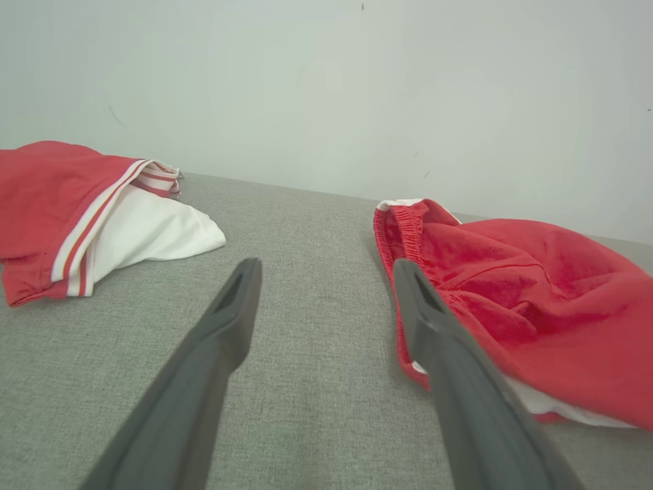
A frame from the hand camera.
Is the point at (508, 148) or the point at (252, 301) the nearer one? The point at (252, 301) is nearer.
Is the point at (460, 260) or the point at (612, 31) the nearer one? The point at (460, 260) is nearer.
Is the point at (305, 410) or the point at (645, 185) the nearer one? The point at (305, 410) is nearer.
